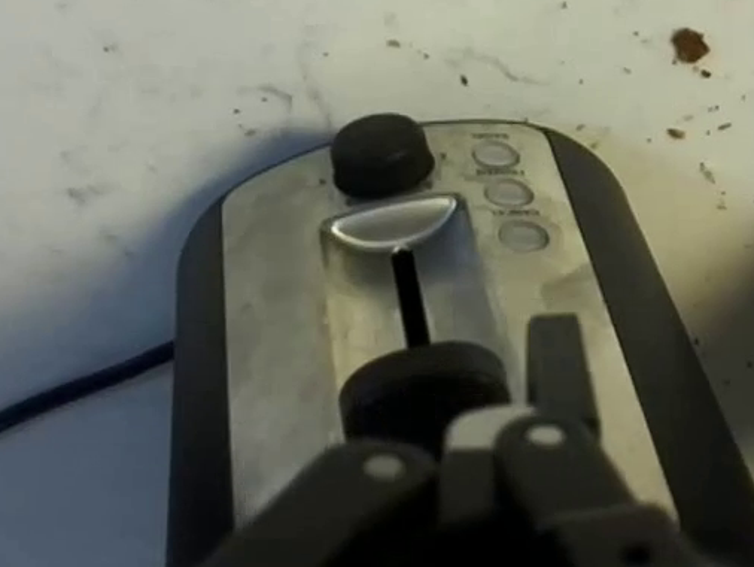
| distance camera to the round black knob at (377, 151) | 0.304 m. |
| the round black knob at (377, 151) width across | 0.028 m. |
